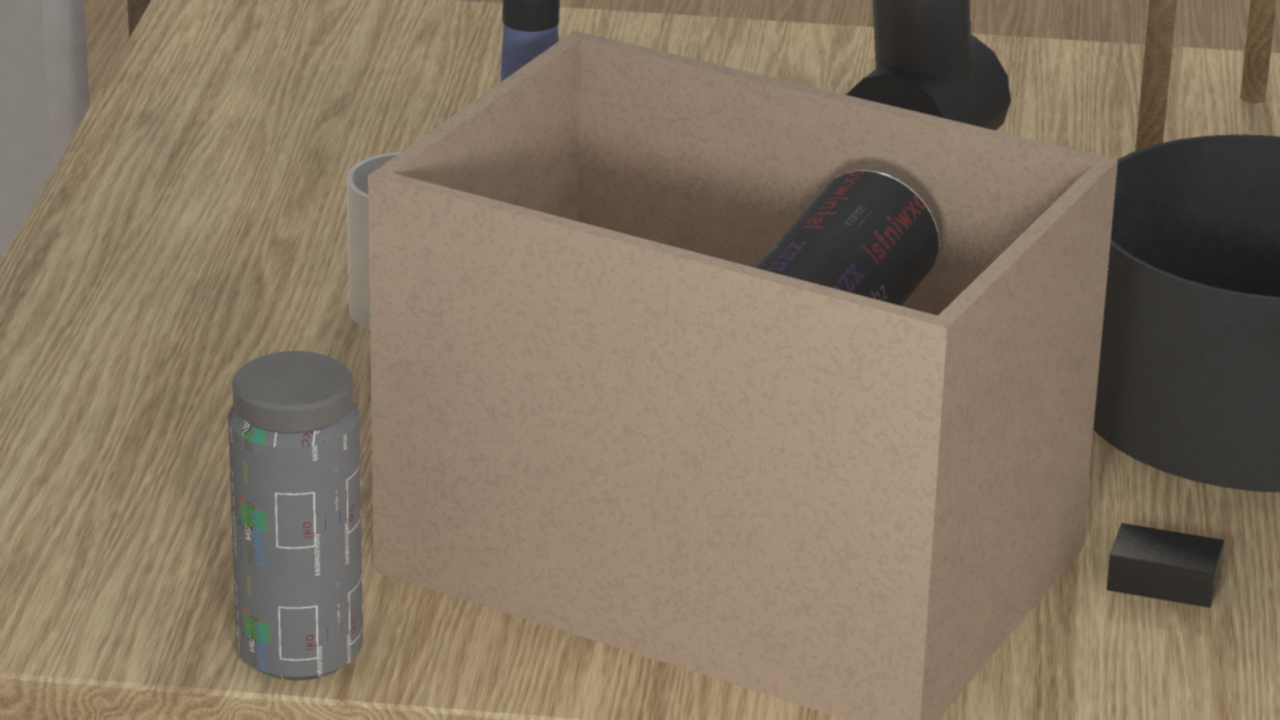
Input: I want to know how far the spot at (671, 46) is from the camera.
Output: The z-distance from the camera to the spot at (671, 46) is 2.46 m.
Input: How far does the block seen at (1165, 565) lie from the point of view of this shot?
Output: The picture puts the block seen at (1165, 565) at a depth of 1.86 m.
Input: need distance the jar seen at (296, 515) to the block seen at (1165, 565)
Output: A string stretched from the jar seen at (296, 515) to the block seen at (1165, 565) would measure 0.44 m.
